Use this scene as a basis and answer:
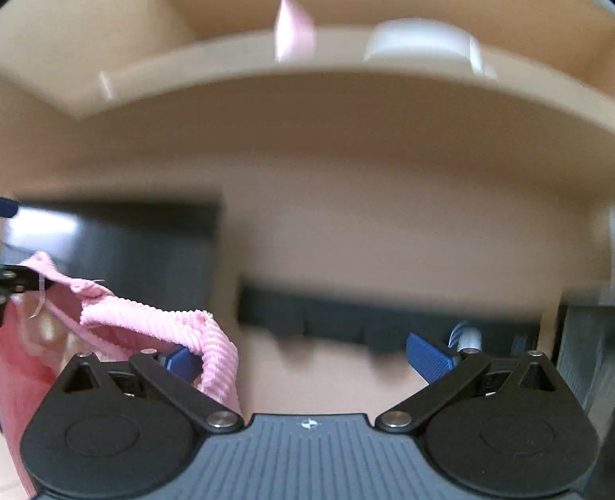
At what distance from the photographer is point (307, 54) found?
24.9 cm

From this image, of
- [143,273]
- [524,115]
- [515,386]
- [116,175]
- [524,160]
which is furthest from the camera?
[116,175]

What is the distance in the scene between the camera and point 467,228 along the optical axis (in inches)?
16.13

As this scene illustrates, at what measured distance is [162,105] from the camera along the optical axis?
33.7 centimetres

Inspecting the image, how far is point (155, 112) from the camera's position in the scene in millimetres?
354

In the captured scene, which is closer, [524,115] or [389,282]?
[524,115]

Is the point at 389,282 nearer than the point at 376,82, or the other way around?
the point at 376,82

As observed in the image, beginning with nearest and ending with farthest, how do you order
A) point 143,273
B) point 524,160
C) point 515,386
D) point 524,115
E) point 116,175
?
point 515,386, point 524,115, point 524,160, point 143,273, point 116,175

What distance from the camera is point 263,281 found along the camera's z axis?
18.82 inches

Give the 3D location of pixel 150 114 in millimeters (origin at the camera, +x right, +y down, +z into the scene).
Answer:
(-230, -203, 358)

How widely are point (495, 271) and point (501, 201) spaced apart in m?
0.115

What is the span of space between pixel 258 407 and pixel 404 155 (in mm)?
472

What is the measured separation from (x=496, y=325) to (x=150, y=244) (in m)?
0.556

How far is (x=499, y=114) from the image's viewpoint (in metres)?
0.252

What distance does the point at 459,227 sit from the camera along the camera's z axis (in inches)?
16.28

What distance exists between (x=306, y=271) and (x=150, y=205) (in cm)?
28.7

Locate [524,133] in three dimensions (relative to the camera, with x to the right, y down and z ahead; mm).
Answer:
(261, -146, 266)

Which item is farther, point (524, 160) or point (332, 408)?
point (332, 408)

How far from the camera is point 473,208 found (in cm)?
40.9

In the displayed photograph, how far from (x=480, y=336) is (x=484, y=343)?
14 millimetres

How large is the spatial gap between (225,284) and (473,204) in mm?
434

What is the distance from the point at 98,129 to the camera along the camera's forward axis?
1.289 feet

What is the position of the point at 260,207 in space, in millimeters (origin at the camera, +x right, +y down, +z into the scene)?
(-79, -72, 495)
